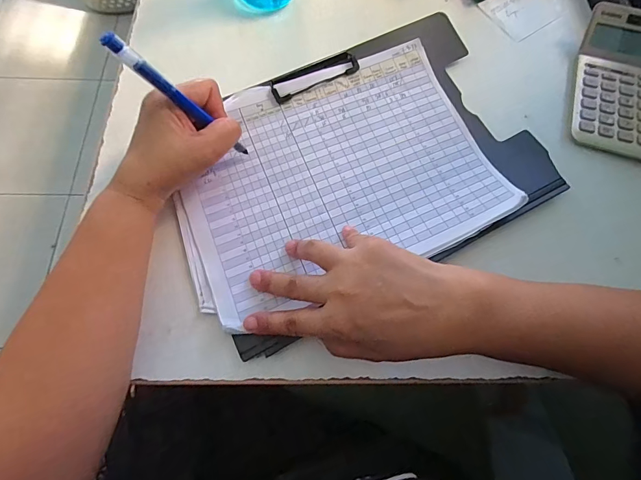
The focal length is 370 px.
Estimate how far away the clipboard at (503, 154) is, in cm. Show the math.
Edge pixels: (233, 340), (552, 160)
Physical size across the line of sight: about 36.1 cm
Size in pixels = sqrt((552 - 233)^2 + (340 - 160)^2) = 366 px
Distance from the camera = focal length * physical size / size in pixels = 370 * 36.1 / 366 = 36.5 cm
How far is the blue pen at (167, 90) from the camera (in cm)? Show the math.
Edge pixels: (104, 32), (244, 154)
Physical size across the line of sight: about 14.6 cm
Size in pixels = sqrt((244 - 104)^2 + (154 - 32)^2) = 186 px
Distance from the camera = focal length * physical size / size in pixels = 370 * 14.6 / 186 = 29.0 cm
